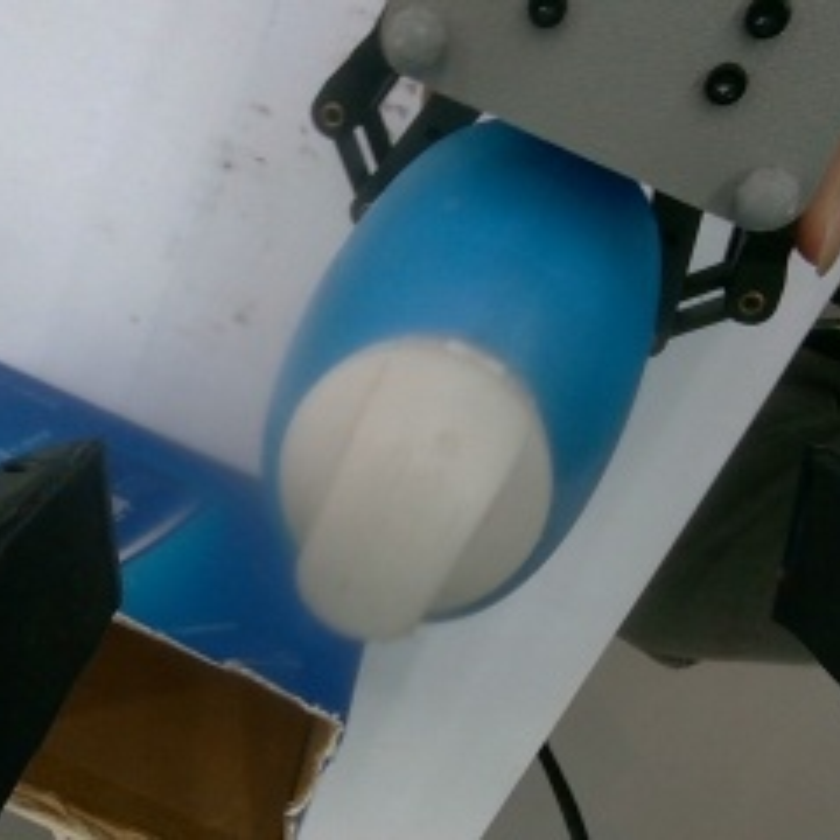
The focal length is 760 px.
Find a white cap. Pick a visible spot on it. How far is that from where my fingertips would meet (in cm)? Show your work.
Where the fingertips would meet: pixel (433, 471), depth: about 11.4 cm
White cap: pixel (414, 463), depth: about 8.3 cm
Ahead = object depth - fingertip depth = 8.3 - 11.4 = -3.1 cm
Right of the fingertips: about -0.5 cm
Down from the fingertips: about -0.3 cm
Total distance = sqrt(ahead^2 + right^2 + down^2) = sqrt((-3.1)^2 + (-0.5)^2 + (-0.3)^2) = 3.2 cm
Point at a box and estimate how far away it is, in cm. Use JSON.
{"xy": [183, 754], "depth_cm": 34.4}
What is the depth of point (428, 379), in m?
0.086
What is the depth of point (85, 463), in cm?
9.2
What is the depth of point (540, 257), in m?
0.105
